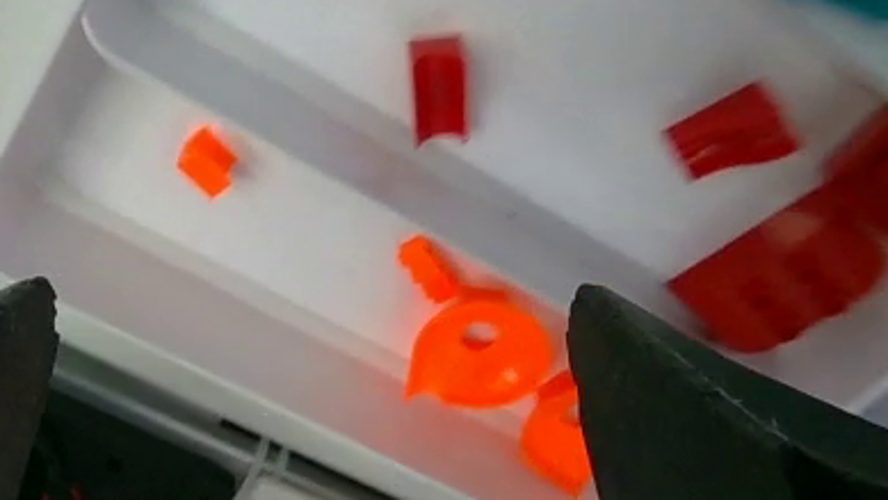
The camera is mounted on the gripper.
Assuming the lens faces north, is the orange lego near (208, 160) west or east of the red lego near (441, 67)?
Answer:
west
Which arrow key, right or left, moves a cursor on this image from the red lego near (441, 67) toward the orange lego near (208, 160)?
Answer:
left
If you rotated this photo by 180 degrees, would the orange lego near (208, 160) be the lower of the two, compared with the red lego near (441, 67)?
Answer:
no
